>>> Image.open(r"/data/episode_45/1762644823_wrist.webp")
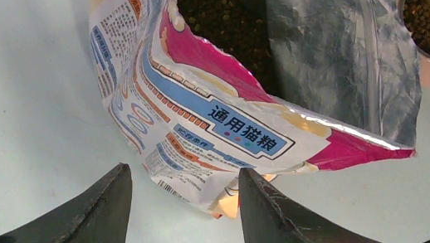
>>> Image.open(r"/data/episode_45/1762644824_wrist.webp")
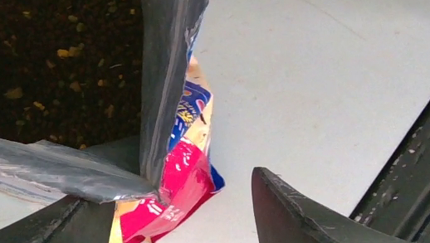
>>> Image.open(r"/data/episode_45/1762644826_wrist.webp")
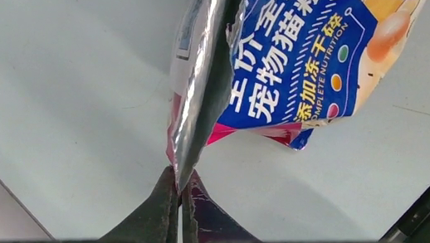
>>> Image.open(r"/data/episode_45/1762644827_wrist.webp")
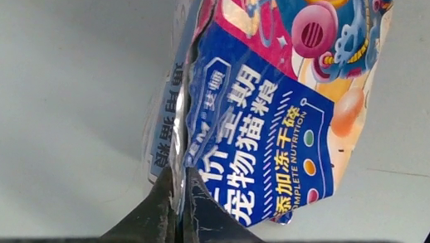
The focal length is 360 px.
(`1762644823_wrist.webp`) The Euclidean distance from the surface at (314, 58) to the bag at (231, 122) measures eleven centimetres.
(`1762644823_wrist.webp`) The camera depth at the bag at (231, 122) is twenty-three centimetres.
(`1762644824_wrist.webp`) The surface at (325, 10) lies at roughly forty-four centimetres from the camera.
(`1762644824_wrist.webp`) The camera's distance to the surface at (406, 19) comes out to forty-four centimetres.
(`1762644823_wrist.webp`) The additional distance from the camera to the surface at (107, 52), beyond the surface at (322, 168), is ten centimetres.
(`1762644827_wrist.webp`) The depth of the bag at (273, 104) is twenty centimetres.
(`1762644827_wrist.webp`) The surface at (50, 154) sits forty-eight centimetres from the camera.
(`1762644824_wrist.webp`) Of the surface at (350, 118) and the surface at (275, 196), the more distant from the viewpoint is the surface at (350, 118).
